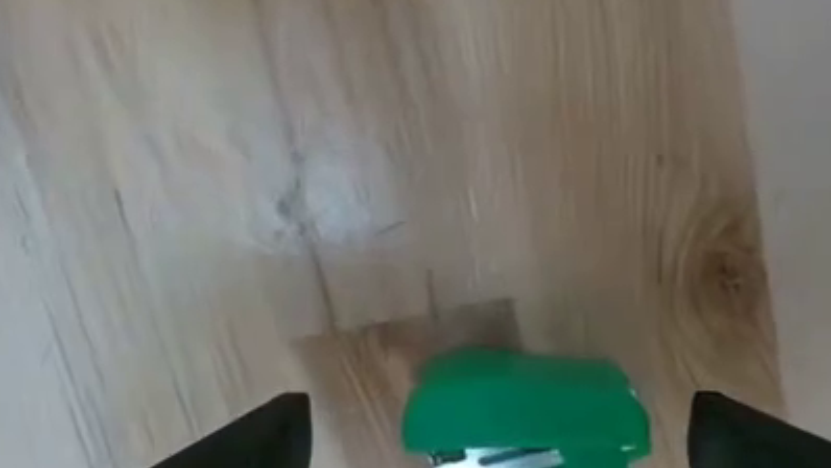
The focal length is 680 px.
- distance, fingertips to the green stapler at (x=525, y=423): 0.5 cm
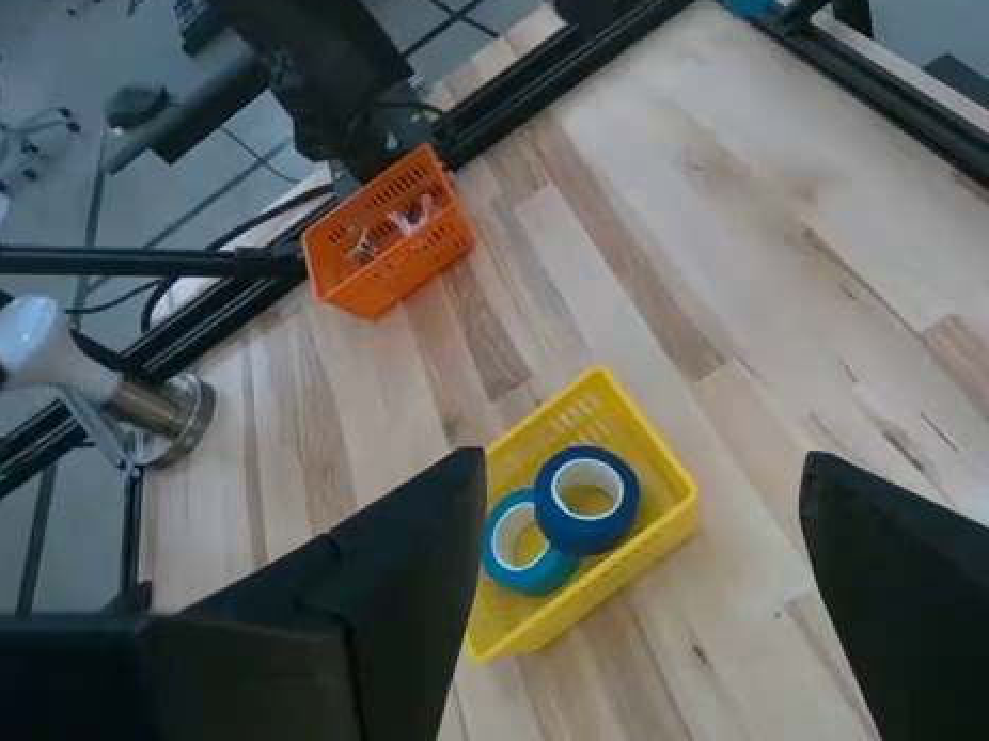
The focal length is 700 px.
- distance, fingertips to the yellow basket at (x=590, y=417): 33.6 cm
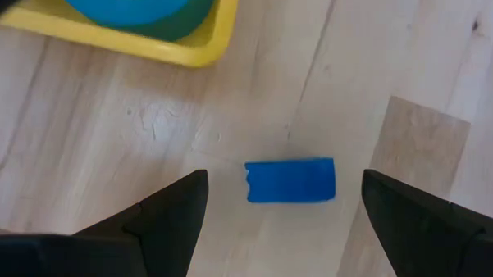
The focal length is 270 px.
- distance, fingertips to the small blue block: 0.4 cm
